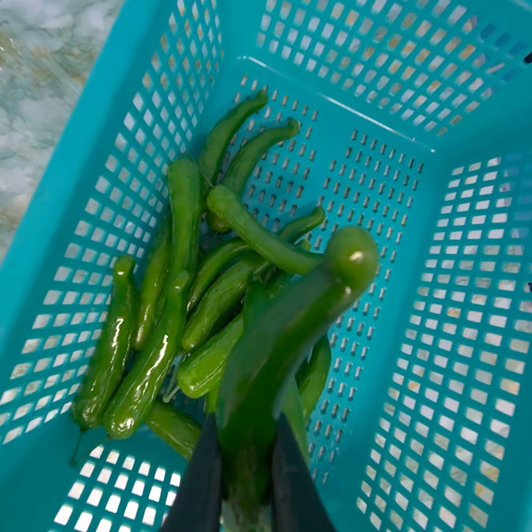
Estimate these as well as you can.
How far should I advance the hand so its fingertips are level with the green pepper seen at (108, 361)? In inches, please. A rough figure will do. 3
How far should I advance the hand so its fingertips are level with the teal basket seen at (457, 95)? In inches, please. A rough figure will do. 7
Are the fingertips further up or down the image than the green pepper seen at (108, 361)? down
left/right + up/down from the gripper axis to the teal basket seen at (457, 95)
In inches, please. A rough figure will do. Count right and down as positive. (6, -3)
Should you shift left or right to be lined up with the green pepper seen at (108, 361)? left
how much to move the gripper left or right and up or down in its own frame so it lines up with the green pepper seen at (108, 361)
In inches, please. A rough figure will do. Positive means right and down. (-3, 2)
